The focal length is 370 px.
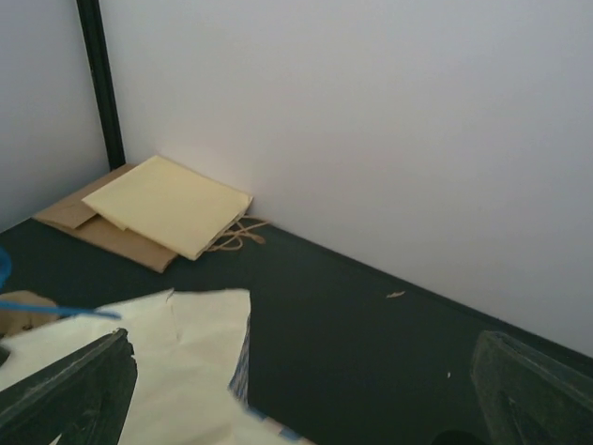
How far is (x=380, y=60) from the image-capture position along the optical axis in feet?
1.77

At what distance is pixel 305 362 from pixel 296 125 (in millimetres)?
399

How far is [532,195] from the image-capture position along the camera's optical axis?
544mm

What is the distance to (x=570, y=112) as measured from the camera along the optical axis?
1.549ft

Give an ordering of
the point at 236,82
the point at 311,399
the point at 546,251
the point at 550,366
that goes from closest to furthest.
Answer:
the point at 550,366 → the point at 311,399 → the point at 546,251 → the point at 236,82

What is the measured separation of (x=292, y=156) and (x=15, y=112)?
0.53 metres

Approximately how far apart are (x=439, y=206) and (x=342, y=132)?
0.672 ft

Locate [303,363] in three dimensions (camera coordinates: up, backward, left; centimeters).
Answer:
(-20.9, -54.1, -1.0)

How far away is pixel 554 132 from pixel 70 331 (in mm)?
588

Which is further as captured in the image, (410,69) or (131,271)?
(131,271)

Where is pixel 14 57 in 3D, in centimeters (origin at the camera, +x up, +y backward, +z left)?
(29.3, -64.3, 50.2)

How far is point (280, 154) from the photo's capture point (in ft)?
2.32

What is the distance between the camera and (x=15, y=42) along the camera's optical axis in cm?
63.6

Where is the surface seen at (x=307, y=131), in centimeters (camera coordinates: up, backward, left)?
(16.1, -65.4, -1.9)

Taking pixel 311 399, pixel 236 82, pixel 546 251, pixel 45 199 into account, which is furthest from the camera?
pixel 45 199

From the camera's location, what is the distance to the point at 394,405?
0.51 m

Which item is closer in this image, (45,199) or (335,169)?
(335,169)

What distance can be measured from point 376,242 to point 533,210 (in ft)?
0.86

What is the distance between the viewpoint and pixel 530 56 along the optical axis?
1.511 ft

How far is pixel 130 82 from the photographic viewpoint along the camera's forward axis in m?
0.78

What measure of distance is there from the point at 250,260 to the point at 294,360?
0.715 ft

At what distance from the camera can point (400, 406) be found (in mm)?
509

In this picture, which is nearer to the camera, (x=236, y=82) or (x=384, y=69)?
(x=384, y=69)
